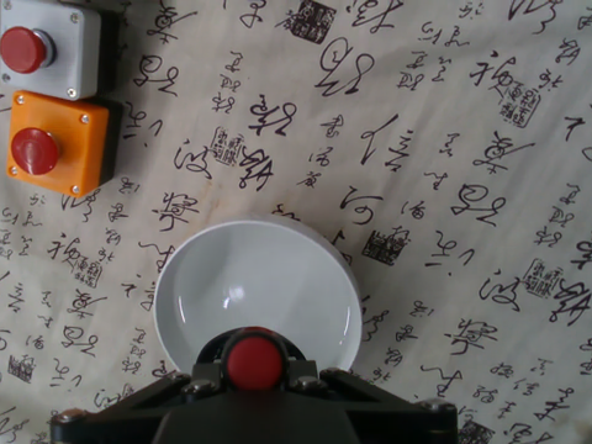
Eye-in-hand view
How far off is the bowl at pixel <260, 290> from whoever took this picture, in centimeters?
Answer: About 53.5 centimeters
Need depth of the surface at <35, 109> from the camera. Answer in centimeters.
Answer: About 46.1 centimeters
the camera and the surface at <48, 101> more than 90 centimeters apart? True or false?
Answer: False
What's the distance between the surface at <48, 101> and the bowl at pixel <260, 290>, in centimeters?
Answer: About 25.3 centimeters
